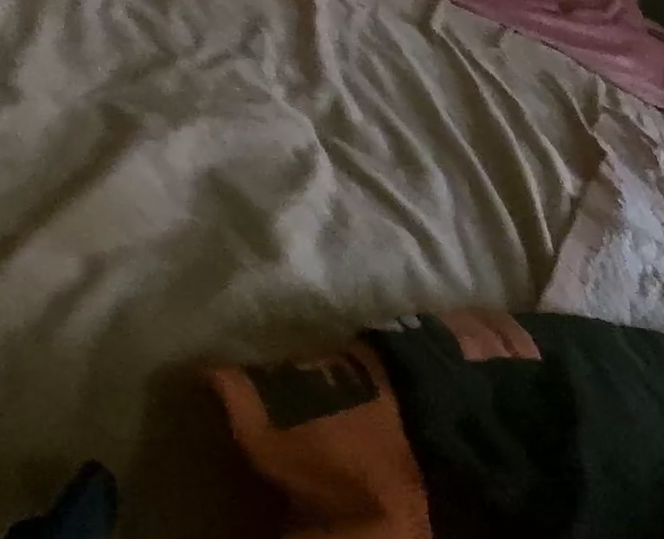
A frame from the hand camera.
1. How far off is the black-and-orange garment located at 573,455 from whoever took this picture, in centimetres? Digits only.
15.5
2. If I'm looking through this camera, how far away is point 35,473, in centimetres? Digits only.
10.6
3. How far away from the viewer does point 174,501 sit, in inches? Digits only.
4.6
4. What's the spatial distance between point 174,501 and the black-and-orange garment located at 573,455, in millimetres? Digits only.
125
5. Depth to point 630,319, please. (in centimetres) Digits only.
25.5
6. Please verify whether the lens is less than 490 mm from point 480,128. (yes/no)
Yes.
